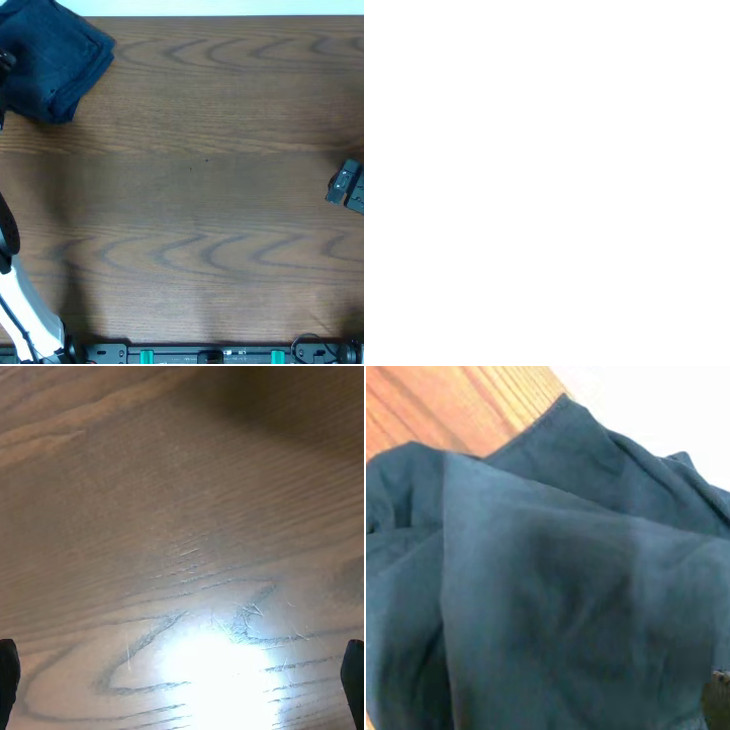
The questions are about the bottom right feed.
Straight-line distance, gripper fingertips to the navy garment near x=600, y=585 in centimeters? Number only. 16.1
